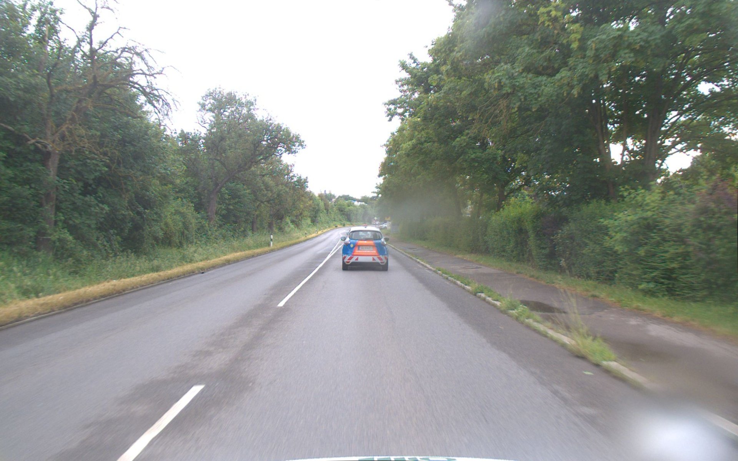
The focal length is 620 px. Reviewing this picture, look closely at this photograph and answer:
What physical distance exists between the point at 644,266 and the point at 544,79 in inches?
210

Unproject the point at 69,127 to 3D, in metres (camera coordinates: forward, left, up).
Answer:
(20.32, 10.00, 3.10)

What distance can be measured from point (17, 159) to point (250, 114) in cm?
2370

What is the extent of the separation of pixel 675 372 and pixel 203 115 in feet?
137

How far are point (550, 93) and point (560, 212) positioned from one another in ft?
20.6

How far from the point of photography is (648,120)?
17984mm

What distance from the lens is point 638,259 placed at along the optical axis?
44.9ft

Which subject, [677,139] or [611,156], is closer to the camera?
[611,156]

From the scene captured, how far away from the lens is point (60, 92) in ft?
71.3

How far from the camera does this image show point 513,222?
2548 centimetres

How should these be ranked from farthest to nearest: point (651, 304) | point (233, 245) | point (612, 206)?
point (233, 245) → point (612, 206) → point (651, 304)

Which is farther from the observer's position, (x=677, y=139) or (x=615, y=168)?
(x=677, y=139)

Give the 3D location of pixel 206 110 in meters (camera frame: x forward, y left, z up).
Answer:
(43.05, 11.66, 7.69)

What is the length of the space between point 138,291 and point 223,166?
1118 inches

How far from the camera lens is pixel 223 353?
7545 millimetres

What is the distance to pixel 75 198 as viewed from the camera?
2098 cm

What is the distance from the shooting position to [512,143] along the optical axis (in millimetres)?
19689

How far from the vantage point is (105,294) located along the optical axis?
558 inches

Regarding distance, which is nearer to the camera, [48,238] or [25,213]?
[25,213]

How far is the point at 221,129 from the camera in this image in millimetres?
39157

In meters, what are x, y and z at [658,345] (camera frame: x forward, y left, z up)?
(7.98, -3.64, -1.46)

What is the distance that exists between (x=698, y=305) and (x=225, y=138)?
34139mm

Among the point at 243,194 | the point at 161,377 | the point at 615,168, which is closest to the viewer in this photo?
the point at 161,377
